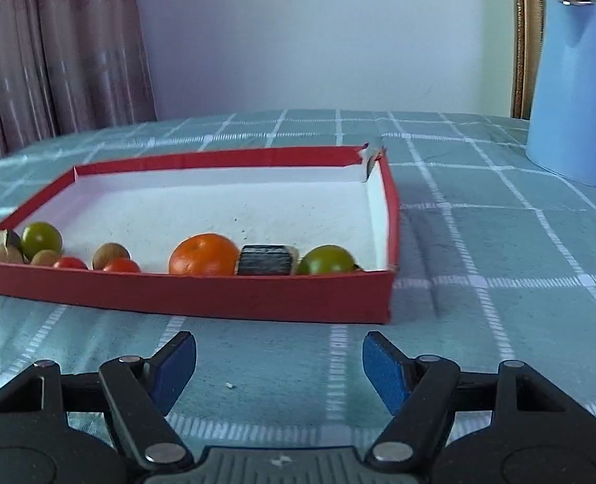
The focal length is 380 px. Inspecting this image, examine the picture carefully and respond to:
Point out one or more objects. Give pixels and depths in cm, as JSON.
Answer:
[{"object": "tray", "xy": [191, 295], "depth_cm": 20.0}, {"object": "light blue jug", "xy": [580, 88], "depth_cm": 33.1}, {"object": "checked green tablecloth", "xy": [518, 290], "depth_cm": 21.6}]

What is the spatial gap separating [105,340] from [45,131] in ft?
3.279

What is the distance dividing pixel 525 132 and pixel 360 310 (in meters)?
0.532

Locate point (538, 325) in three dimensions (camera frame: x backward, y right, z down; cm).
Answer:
(-18.8, 13.8, 4.7)

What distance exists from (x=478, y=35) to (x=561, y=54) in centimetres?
65.3

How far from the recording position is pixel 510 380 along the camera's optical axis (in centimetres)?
7.6

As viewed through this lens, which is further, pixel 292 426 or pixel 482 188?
pixel 482 188

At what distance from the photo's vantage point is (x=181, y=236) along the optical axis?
0.950 ft

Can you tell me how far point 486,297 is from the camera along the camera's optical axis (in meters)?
0.214

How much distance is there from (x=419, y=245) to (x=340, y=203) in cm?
8.1

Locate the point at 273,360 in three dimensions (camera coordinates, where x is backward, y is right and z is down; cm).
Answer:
(-18.4, -1.2, 5.8)

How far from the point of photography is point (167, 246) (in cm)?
27.9

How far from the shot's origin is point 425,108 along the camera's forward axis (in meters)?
1.027

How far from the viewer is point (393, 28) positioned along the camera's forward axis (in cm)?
94.5

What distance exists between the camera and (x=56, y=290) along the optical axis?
0.703 feet

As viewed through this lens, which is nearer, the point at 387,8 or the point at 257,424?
the point at 257,424

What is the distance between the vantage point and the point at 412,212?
1.014 feet

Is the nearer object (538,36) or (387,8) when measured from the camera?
(538,36)
